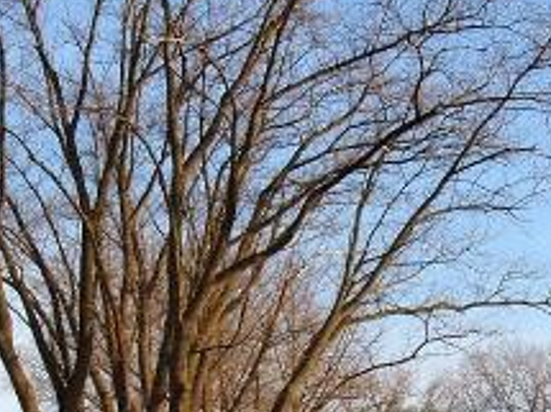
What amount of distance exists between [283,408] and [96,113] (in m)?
6.11

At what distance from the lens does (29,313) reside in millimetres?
26330

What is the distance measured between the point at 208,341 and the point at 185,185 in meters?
4.14

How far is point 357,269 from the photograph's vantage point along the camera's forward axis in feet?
89.0

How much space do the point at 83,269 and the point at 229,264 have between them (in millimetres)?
2534

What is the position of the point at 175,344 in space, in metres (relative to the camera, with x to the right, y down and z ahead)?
(-1.63, 2.25, 24.43)

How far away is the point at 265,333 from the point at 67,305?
20.4 feet

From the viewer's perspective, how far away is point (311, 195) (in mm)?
24085

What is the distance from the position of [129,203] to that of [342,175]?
17.0ft

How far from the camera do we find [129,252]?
27105mm

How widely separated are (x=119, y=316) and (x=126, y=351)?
3.38ft

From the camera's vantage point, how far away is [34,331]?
26250 millimetres

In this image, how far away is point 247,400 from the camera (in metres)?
36.8

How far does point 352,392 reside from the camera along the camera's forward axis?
38.5m

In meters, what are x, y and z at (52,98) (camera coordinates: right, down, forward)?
(-3.84, -1.85, 26.04)

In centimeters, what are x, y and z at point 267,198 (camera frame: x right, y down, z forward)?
(-13, -12, 2523)

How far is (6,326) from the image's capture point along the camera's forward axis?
25.3 metres

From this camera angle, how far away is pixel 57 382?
86.4ft

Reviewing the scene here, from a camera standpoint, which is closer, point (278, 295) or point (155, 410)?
point (155, 410)

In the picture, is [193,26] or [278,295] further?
[278,295]
